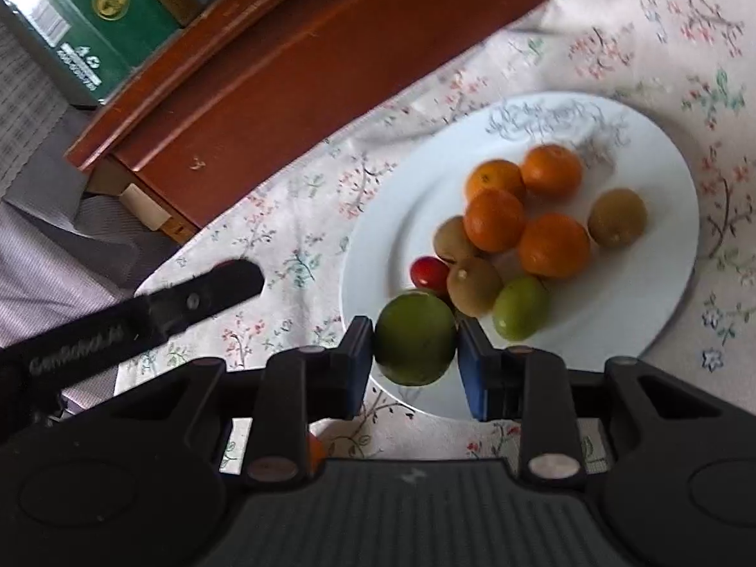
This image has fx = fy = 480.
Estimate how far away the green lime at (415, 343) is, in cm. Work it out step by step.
True size ≈ 3.0 cm
Endpoints: (413, 387), (418, 288)
Apparent size = √((418 - 413)² + (387 - 288)²) = 99 px
Distance = focal length × true size / apparent size = 480 × 3.0 / 99 = 14.5 cm
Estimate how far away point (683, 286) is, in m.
0.18
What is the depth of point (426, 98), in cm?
38.6
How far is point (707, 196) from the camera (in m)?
0.21
